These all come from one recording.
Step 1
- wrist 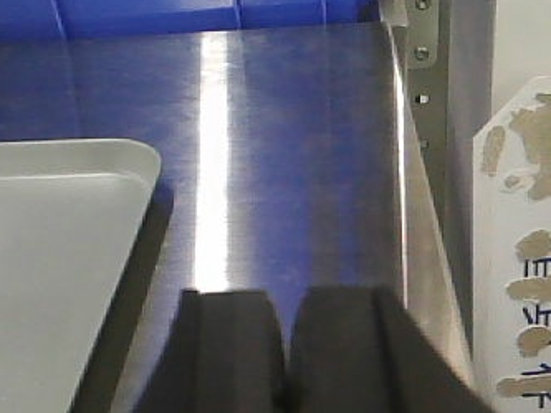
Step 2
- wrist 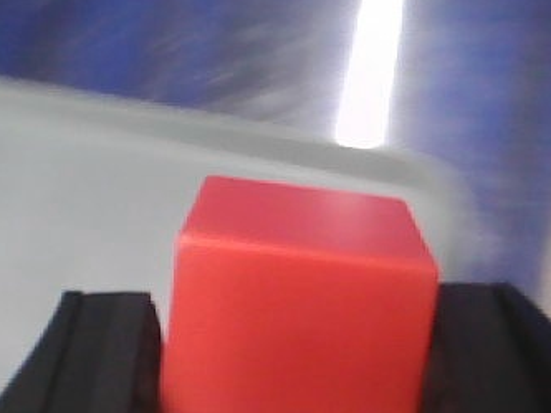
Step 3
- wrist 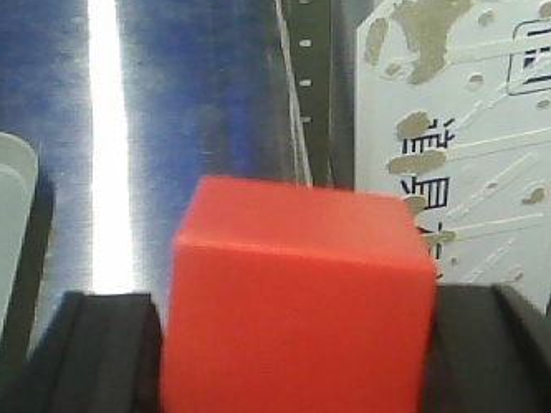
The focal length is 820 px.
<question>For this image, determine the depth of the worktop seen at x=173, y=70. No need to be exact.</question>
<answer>around 46 cm</answer>
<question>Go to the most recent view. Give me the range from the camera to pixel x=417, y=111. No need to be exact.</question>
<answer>around 93 cm</answer>
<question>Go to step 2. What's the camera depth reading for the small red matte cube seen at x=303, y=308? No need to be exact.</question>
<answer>around 10 cm</answer>
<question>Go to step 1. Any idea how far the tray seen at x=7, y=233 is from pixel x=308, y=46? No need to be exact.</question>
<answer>around 25 cm</answer>
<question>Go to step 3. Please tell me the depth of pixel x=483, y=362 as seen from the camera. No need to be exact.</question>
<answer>around 10 cm</answer>
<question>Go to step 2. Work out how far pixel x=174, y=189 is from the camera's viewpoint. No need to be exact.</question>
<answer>around 36 cm</answer>
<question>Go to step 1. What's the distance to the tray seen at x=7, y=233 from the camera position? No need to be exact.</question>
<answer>around 38 cm</answer>
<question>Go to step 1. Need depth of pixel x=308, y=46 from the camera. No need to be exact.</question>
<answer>around 55 cm</answer>
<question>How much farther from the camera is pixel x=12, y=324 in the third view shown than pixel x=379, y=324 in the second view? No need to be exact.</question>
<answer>24 cm</answer>
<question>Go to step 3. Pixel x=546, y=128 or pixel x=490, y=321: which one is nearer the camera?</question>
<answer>pixel x=490, y=321</answer>
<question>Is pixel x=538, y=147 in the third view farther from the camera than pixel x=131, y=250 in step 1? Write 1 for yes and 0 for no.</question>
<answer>1</answer>
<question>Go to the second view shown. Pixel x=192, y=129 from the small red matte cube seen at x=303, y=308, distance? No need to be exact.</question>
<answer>around 26 cm</answer>
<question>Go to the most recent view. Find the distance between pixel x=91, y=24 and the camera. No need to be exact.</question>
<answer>around 50 cm</answer>
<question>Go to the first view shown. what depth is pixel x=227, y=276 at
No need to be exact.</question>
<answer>around 35 cm</answer>
